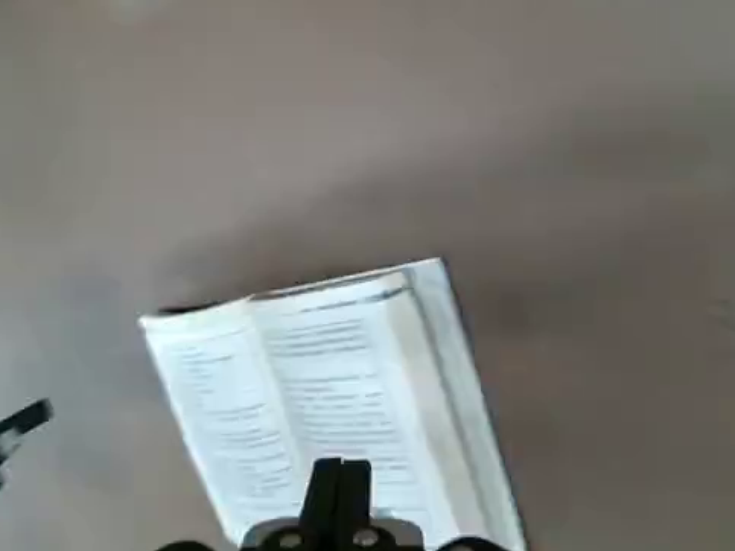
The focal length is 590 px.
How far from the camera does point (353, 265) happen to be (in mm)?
411

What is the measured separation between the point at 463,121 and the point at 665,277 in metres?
0.14

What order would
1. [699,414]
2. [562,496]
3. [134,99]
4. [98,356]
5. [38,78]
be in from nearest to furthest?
[699,414] < [562,496] < [134,99] < [38,78] < [98,356]

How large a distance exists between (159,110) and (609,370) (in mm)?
390

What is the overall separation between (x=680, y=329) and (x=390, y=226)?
0.590 ft

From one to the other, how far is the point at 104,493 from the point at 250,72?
607 millimetres

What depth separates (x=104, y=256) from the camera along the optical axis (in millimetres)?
592

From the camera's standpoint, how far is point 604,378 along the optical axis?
13.04 inches

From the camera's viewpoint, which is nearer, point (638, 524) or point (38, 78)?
point (638, 524)

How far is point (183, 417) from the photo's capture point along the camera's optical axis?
1.759ft

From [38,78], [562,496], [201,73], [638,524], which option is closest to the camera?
[638,524]

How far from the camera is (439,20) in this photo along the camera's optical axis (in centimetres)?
32.5

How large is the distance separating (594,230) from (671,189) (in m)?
0.04

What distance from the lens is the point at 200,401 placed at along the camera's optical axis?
0.51m

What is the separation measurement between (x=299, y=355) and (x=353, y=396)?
0.163 ft

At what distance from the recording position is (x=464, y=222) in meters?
0.35

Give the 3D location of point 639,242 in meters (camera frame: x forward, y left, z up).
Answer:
(0.299, -0.140, 0.017)

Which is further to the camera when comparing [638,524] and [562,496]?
[562,496]

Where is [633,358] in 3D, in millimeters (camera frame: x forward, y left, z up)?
(318, -146, -45)

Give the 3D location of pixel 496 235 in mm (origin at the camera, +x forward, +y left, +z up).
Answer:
(344, -76, 24)

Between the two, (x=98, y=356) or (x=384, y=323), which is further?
(x=98, y=356)

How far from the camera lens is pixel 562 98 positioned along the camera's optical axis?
30.0cm

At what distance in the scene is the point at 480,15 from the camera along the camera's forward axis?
31.2cm
